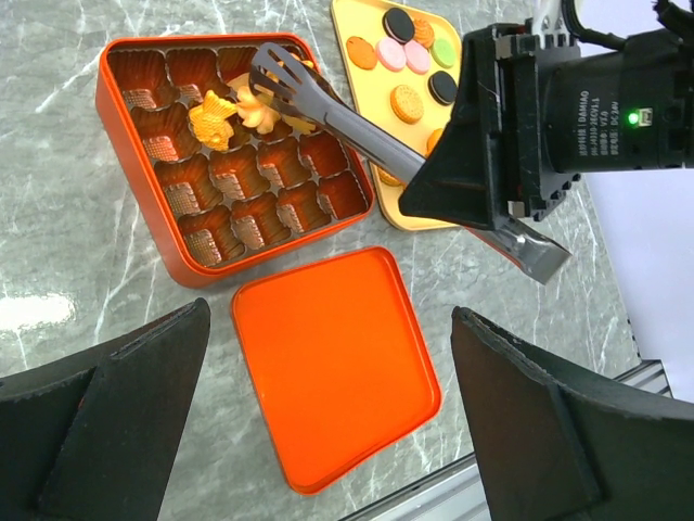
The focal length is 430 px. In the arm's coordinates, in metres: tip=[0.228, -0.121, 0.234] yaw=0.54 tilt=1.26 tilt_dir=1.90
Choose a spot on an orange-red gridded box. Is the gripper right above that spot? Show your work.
Orange-red gridded box: at (184, 268)
Where the gripper would land: (184, 360)
Error right in the picture ≈ -0.016 m
Error up in the picture ≈ 0.061 m
Picture right, in the arm's axes = (cos(yaw), sin(yaw)) = (cos(0.54), sin(0.54)) = (0.858, 0.514)
Picture up, in the arm's axes = (-sin(yaw), cos(yaw)) = (-0.514, 0.858)
Move = error right * picture right + error up * picture up = -0.016 * (0.858, 0.514) + 0.061 * (-0.514, 0.858) = (-0.045, 0.044) m
Target = tip + move = (0.228, -0.121) + (-0.045, 0.044) = (0.183, -0.077) m
Distance to move = sqrt((-0.045)^2 + 0.044^2) = 0.063 m
Lined up (within 0.02 m)? 0.063 >= 0.02, so no
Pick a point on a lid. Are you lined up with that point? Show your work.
Lid: at (338, 360)
Where the gripper would land: (184, 360)
Error right in the picture ≈ 0.139 m
Error up in the picture ≈ 0.009 m
Picture right, in the arm's axes = (cos(yaw), sin(yaw)) = (cos(0.54), sin(0.54)) = (0.858, 0.514)
Picture up, in the arm's axes = (-sin(yaw), cos(yaw)) = (-0.514, 0.858)
Move = error right * picture right + error up * picture up = 0.139 * (0.858, 0.514) + 0.009 * (-0.514, 0.858) = (0.115, 0.079) m
Target = tip + move = (0.228, -0.121) + (0.115, 0.079) = (0.343, -0.042) m
Distance to move = sqrt(0.115^2 + 0.079^2) = 0.140 m
Lined up (within 0.02 m)? 0.140 >= 0.02, so no
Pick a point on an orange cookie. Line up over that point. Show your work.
Orange cookie: at (360, 51)
Where the gripper would land: (184, 360)
Error right in the picture ≈ 0.153 m
Error up in the picture ≈ 0.370 m
Picture right, in the arm's axes = (cos(yaw), sin(yaw)) = (cos(0.54), sin(0.54)) = (0.858, 0.514)
Picture up, in the arm's axes = (-sin(yaw), cos(yaw)) = (-0.514, 0.858)
Move = error right * picture right + error up * picture up = 0.153 * (0.858, 0.514) + 0.370 * (-0.514, 0.858) = (-0.059, 0.396) m
Target = tip + move = (0.228, -0.121) + (-0.059, 0.396) = (0.169, 0.275) m
Distance to move = sqrt((-0.059)^2 + 0.396^2) = 0.400 m
Lined up already (within 0.02 m)? 0.400 >= 0.02, so no
